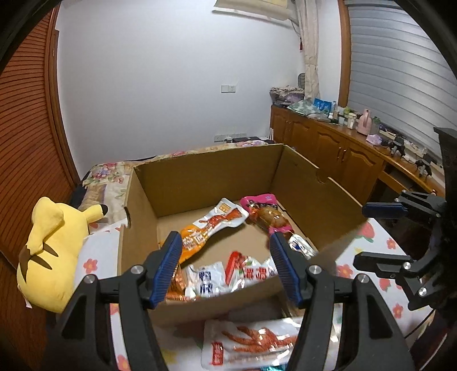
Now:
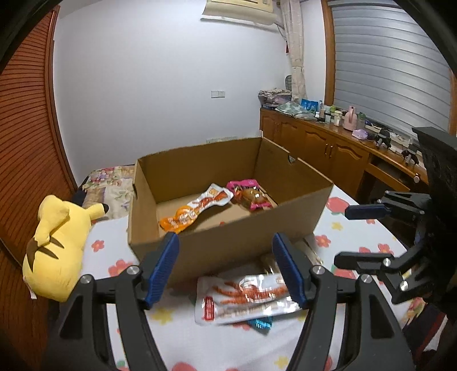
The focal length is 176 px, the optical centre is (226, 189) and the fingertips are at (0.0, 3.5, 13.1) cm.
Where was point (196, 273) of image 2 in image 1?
[204, 315]
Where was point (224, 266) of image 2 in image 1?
[236, 308]
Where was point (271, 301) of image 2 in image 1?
[287, 349]
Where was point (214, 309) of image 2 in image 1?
[224, 355]
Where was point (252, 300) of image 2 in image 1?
[268, 349]
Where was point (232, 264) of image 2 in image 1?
[246, 304]
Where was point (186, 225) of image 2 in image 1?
[192, 252]
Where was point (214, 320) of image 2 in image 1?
[222, 365]
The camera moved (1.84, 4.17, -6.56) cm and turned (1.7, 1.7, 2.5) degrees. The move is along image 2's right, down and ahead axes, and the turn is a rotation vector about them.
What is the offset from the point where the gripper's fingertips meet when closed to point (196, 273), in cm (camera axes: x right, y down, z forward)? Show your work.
Match in image 1: (204, 315)
Lens distortion: too large to triangulate
Depth ≈ 23.0 cm
Right of the camera ≈ -4.3 cm
Down from the camera ≈ 12.1 cm
From the fingertips = (right, down, depth) - fingertips = (-4.3, 12.1, 23.0) - (0.0, 3.5, 13.1) = (-4.3, 8.6, 9.9) cm
If I closed now, would that point be between the fingertips? no
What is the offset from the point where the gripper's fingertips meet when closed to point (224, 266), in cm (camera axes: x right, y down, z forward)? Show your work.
Match in image 1: (236, 308)
Lens distortion: too large to triangulate
Depth ≈ 24.7 cm
Right of the camera ≈ -0.4 cm
Down from the camera ≈ 11.6 cm
From the fingertips = (right, down, depth) - fingertips = (-0.4, 11.6, 24.7) - (0.0, 3.5, 13.1) = (-0.4, 8.1, 11.6) cm
If I closed now, would that point be between the fingertips? no
